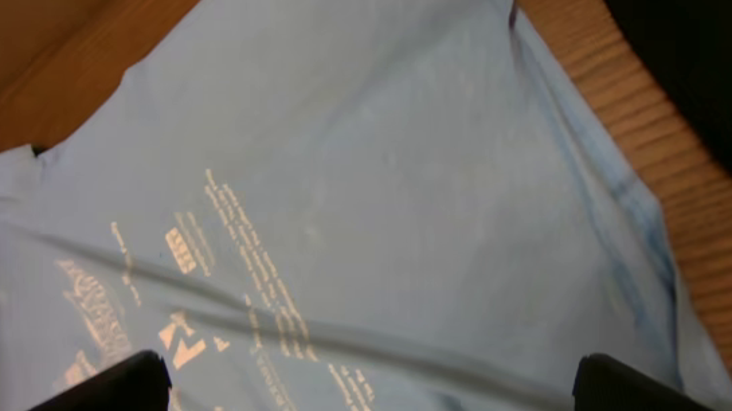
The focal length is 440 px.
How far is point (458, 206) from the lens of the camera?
0.925 ft

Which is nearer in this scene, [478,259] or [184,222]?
[478,259]

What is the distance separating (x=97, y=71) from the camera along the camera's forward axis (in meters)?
0.44

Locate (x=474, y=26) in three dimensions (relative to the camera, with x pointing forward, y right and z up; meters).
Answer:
(0.284, 0.071, 0.116)

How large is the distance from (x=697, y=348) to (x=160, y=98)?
0.44m

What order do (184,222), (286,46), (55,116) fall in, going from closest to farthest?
(286,46) → (184,222) → (55,116)

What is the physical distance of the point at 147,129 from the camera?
1.325 ft

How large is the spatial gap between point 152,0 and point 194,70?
0.09 metres

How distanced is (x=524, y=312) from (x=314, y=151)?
0.602 ft

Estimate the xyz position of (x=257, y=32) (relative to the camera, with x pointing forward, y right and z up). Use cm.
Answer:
(35.7, -8.8, 14.0)

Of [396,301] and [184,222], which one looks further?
[184,222]

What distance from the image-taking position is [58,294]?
17.52 inches

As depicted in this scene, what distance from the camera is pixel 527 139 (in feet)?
0.88

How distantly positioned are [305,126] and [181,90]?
0.14m

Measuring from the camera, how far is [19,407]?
0.46 meters

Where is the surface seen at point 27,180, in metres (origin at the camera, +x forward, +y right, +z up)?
(0.477, -0.370, 0.027)

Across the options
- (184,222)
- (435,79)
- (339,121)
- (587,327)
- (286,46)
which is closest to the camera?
(587,327)

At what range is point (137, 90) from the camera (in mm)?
411

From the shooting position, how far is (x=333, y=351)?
0.31 meters

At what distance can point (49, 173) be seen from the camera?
1.514ft

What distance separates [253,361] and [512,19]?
30.8cm

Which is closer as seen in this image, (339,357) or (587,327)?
(587,327)

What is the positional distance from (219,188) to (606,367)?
332 mm
